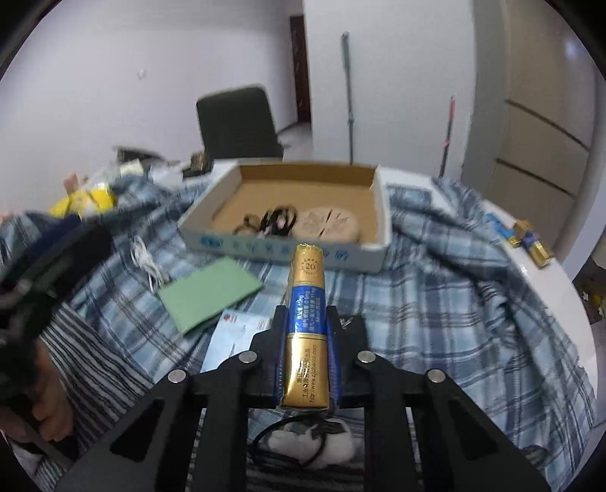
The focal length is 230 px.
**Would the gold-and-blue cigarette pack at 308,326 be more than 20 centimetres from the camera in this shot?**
No.

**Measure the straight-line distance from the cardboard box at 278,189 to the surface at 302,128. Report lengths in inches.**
155 inches.

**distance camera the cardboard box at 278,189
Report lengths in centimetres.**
37 centimetres.

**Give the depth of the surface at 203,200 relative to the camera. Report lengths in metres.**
0.30 metres.

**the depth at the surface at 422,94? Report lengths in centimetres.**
92 centimetres.

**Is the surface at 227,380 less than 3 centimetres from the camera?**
No.

